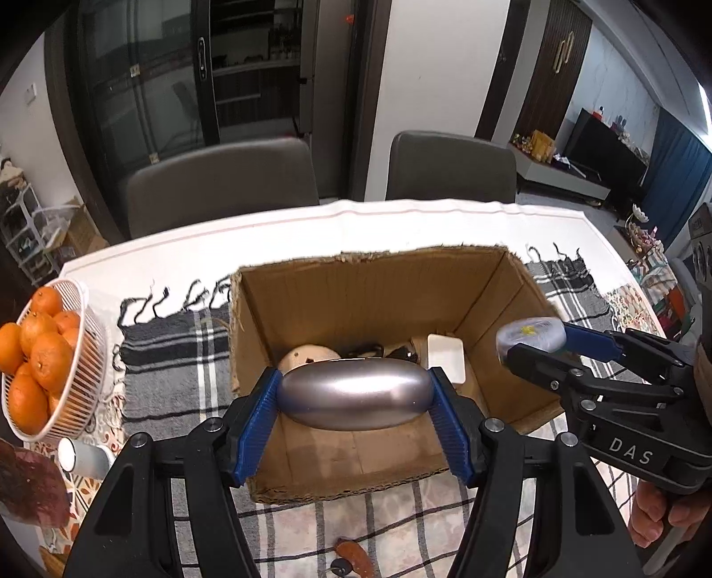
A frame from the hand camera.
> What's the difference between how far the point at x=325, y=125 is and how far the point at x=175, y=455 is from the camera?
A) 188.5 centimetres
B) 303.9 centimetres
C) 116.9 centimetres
C)
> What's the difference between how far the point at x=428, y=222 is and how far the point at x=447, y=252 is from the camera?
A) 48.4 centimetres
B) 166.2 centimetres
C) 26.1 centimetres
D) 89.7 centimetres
C)
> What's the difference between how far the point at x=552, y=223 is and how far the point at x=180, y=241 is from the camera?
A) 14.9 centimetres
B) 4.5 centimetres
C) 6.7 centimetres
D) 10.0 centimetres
A)
